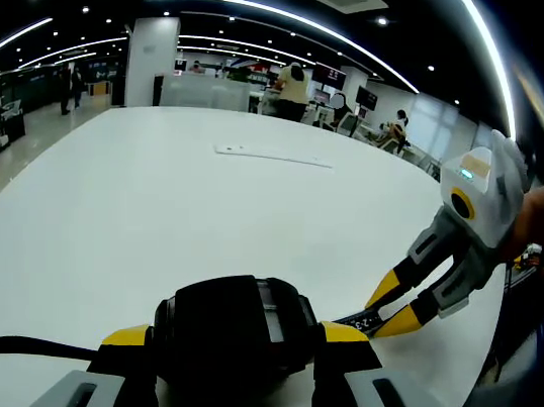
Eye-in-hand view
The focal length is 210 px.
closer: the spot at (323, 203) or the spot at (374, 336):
spot at (374, 336)
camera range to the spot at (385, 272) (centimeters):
24.9
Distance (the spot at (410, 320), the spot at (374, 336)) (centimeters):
4.0
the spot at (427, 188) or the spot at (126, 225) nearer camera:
spot at (126, 225)
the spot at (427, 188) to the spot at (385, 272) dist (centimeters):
87.9
